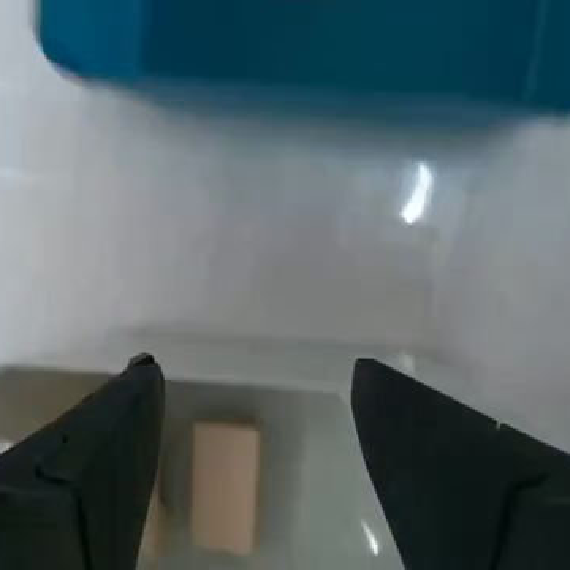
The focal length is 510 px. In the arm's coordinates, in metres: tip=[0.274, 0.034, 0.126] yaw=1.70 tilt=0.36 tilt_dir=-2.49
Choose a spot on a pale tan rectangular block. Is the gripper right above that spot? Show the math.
Pale tan rectangular block: at (228, 442)
Spot straight below the gripper: (288, 320)
Gap right in the picture ~ -0.026 m
Gap up in the picture ~ -0.055 m
Picture right, in the arm's axes = (cos(yaw), sin(yaw)) = (cos(1.70), sin(1.70)) = (-0.129, 0.992)
Picture up, in the arm's axes = (-sin(yaw), cos(yaw)) = (-0.992, -0.129)
Move = gap right * picture right + gap up * picture up = -0.026 * (-0.129, 0.992) + (-0.055) * (-0.992, -0.129) = (0.058, -0.019) m
New position = tip + move = (0.274, 0.034) + (0.058, -0.019) = (0.332, 0.015) m
Distance to move = sqrt(0.058**2 + (-0.019)**2) = 0.061 m
Lined up (within 0.02 m)? 0.061 >= 0.02, so no
